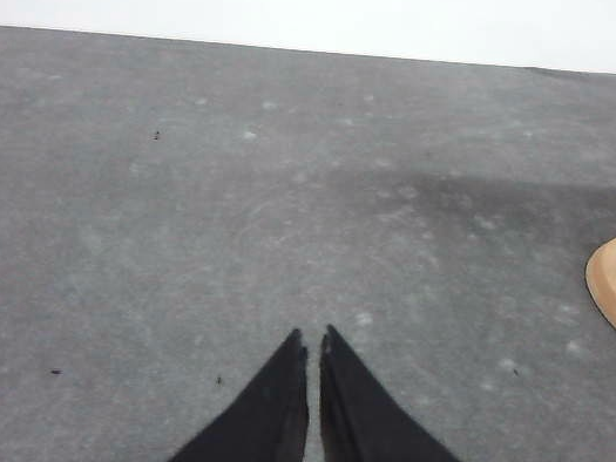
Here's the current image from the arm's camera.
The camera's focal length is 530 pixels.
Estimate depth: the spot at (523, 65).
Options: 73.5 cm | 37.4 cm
73.5 cm

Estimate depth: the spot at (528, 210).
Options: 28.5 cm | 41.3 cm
41.3 cm

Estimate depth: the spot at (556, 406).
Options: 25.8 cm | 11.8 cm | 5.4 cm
25.8 cm

